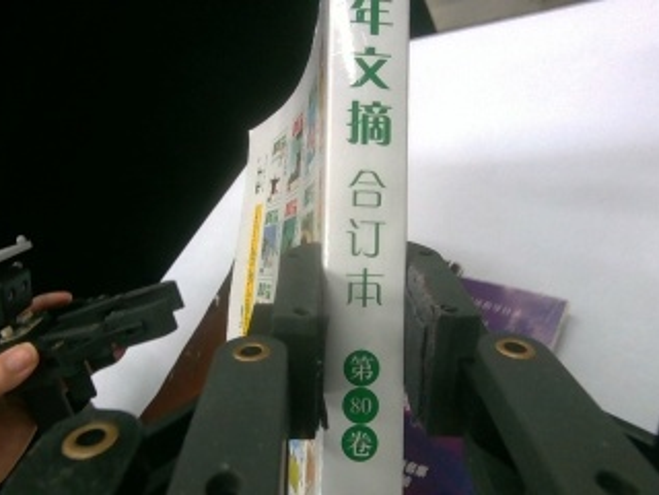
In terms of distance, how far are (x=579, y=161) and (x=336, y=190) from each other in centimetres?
24.7

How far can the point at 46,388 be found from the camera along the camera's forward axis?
274 mm

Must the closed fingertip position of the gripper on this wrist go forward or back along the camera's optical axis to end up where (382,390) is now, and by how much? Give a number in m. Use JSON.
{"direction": "back", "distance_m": 0.026}

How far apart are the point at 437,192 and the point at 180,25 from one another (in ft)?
3.833

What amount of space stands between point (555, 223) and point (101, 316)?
304 mm

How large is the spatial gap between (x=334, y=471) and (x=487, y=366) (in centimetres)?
3.6

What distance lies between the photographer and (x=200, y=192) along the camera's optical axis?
4.419 ft

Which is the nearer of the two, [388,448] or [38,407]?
[388,448]

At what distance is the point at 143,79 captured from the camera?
3.849ft

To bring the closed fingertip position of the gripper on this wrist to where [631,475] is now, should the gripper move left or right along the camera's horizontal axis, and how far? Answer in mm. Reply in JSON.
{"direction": "right", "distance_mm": 26}

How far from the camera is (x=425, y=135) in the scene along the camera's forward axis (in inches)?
15.20

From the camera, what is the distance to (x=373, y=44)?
101 millimetres

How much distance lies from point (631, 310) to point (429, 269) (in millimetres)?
180

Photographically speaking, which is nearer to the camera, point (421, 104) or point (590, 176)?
point (590, 176)

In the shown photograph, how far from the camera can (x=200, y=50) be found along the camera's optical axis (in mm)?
1277

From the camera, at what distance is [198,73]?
4.214ft

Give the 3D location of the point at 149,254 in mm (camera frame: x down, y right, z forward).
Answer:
(21, -513, 1255)

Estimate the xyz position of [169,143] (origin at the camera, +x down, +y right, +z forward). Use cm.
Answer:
(-29.5, -45.3, 125.3)

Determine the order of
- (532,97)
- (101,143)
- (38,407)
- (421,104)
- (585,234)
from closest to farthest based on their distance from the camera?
(585,234) < (38,407) < (532,97) < (421,104) < (101,143)

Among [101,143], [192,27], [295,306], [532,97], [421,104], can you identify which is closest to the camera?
[295,306]

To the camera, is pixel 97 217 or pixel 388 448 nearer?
pixel 388 448

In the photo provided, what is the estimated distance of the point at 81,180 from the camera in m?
1.101

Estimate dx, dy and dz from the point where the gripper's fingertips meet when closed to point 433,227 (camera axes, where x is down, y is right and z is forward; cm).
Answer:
(-2.1, 6.8, 20.6)

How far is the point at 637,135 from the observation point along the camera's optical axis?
271mm

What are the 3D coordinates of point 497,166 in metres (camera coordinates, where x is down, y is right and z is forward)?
(-0.057, 0.118, 0.319)

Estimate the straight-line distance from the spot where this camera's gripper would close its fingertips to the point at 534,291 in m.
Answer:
0.176
